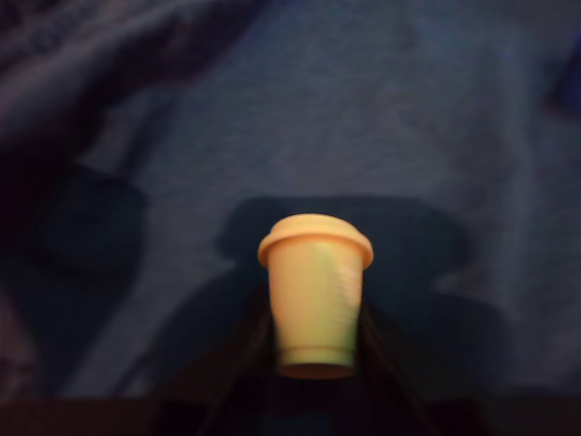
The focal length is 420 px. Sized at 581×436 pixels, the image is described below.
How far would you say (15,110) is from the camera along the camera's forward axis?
0.14 m

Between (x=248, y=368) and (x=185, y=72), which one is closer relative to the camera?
(x=248, y=368)

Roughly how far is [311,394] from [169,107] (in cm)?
14.5

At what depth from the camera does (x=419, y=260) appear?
16.1cm

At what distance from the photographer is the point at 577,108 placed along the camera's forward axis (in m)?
0.23

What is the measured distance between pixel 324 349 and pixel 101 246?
96 mm

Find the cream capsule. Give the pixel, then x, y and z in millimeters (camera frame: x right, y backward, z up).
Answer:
[314, 292], at (7, -114, -20)

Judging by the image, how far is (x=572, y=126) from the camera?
0.22m

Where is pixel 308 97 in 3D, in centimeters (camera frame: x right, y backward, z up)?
(0.9, -22.4, 6.4)

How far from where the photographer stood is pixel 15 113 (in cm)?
14.2

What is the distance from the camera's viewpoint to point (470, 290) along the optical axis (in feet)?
0.50

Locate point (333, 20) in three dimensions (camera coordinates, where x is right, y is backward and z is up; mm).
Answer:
(28, -276, 128)

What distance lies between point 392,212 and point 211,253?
0.07 meters

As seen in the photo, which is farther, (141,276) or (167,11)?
(167,11)

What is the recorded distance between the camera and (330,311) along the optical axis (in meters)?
0.11

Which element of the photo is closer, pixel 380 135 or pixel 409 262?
pixel 409 262

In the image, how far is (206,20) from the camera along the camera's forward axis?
20.7 cm

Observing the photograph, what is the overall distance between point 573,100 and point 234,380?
0.24 m
